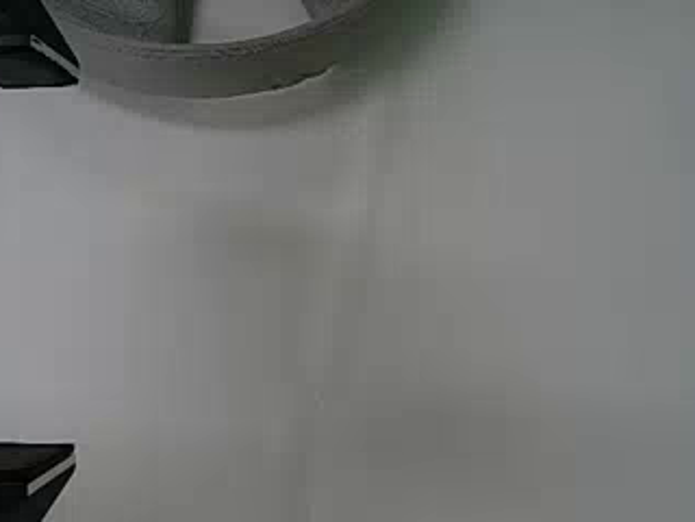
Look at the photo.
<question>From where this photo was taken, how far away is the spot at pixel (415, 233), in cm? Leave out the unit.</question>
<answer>26.7</answer>
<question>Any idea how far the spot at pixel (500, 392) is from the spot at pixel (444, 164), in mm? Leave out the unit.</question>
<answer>134</answer>
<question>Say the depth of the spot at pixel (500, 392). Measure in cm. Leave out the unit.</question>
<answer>27.5</answer>
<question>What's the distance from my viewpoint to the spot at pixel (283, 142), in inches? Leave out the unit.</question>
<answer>10.0</answer>
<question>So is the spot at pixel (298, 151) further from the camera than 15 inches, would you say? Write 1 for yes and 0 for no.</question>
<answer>0</answer>
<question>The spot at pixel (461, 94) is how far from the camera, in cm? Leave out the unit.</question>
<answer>27.2</answer>
